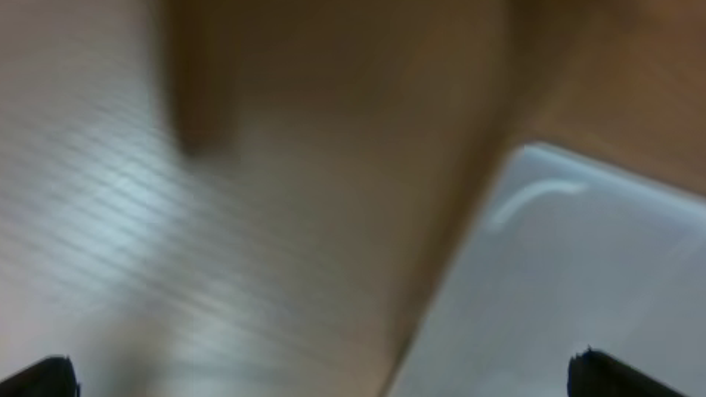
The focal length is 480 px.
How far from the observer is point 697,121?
191 millimetres

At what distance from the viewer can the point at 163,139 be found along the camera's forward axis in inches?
5.89

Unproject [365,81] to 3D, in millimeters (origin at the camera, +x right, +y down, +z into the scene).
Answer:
(4, -38, 157)

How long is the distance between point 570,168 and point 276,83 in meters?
0.12

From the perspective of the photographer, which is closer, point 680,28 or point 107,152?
point 107,152

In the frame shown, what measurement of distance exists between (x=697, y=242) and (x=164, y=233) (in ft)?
0.74

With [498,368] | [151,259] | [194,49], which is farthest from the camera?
[498,368]

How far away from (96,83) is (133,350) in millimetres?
98

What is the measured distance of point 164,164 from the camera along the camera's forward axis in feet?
0.50

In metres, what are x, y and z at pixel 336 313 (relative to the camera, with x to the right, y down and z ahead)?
(-0.007, 0.045, 0.189)

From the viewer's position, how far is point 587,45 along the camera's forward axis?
0.17 meters

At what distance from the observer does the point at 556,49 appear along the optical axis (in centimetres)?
16.7

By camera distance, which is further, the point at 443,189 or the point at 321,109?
the point at 443,189

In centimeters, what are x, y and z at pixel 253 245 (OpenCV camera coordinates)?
(-3.6, 1.7, 17.0)

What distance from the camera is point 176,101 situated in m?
0.15

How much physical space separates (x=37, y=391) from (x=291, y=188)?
99mm

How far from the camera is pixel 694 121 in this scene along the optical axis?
0.19m

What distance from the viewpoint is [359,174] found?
16.9 cm

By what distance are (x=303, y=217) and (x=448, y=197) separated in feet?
0.18

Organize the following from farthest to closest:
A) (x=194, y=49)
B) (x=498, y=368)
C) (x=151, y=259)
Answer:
(x=498, y=368), (x=151, y=259), (x=194, y=49)

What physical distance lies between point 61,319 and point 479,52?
0.17m

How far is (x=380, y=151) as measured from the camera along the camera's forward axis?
0.549 feet

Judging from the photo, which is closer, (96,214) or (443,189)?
(96,214)
